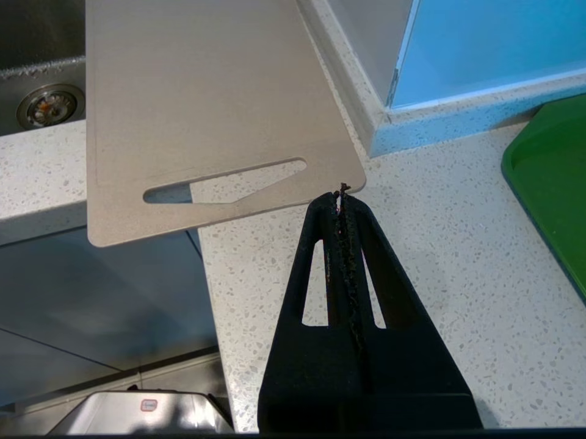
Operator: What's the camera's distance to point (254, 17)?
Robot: Maybe 48.8 centimeters.
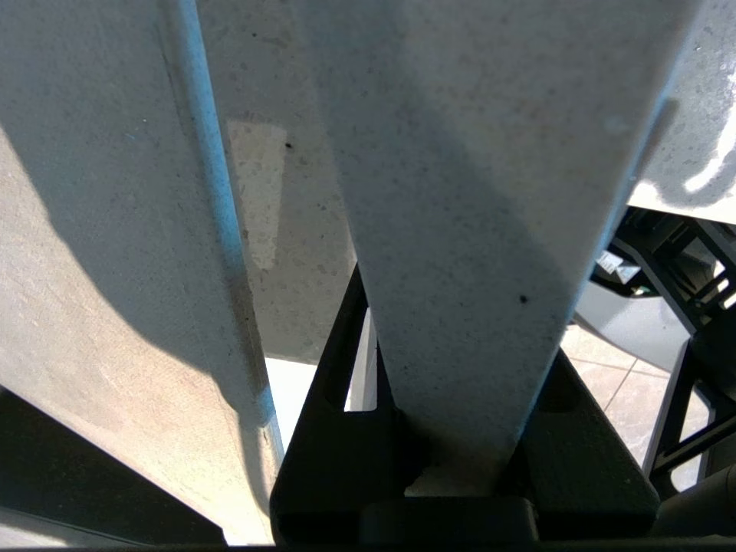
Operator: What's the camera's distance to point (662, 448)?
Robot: Maybe 52.7 centimeters.
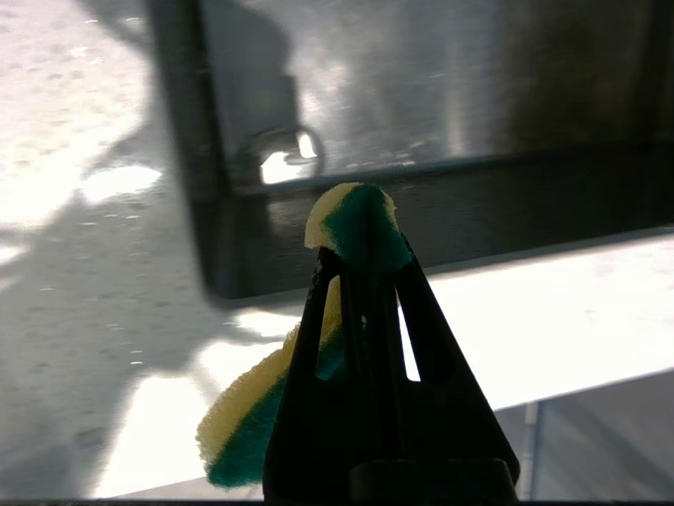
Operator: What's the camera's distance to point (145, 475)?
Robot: Maybe 24.4 centimeters.
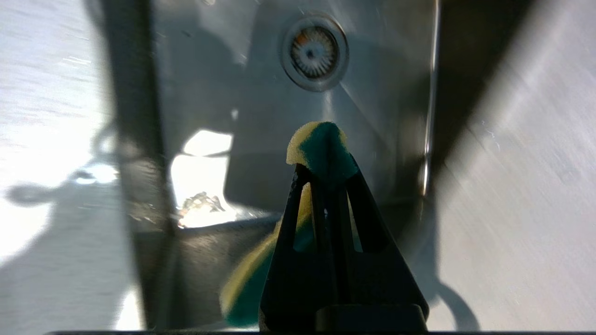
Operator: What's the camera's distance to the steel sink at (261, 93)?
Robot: Maybe 46.6 centimeters.
